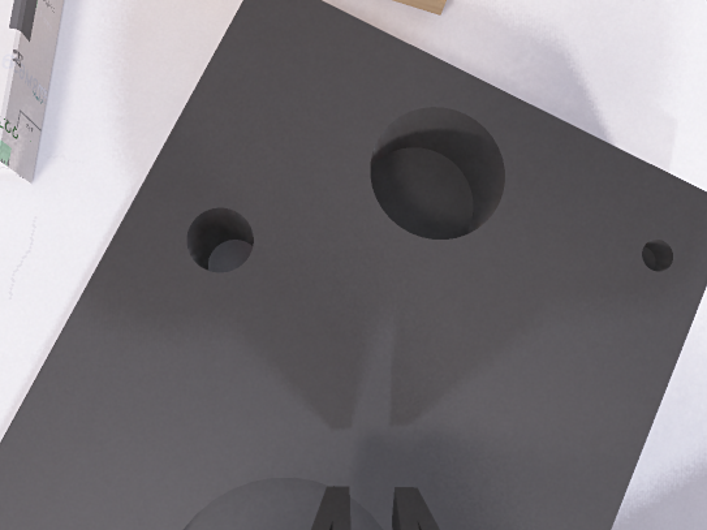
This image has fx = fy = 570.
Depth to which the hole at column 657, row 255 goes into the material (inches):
0.3
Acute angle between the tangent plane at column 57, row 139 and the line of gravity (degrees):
90
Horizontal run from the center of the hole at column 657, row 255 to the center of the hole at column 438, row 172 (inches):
2.3
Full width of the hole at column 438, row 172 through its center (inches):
1.3
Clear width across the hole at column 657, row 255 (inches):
0.3
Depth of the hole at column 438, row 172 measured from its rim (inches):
1.0
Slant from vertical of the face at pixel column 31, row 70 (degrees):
0
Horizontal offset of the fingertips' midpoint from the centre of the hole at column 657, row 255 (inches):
3.6
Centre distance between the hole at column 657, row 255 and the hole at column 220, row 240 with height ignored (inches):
4.2
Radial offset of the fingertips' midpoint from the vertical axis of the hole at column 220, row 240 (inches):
2.6
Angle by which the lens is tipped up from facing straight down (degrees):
12
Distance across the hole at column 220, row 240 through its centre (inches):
0.6
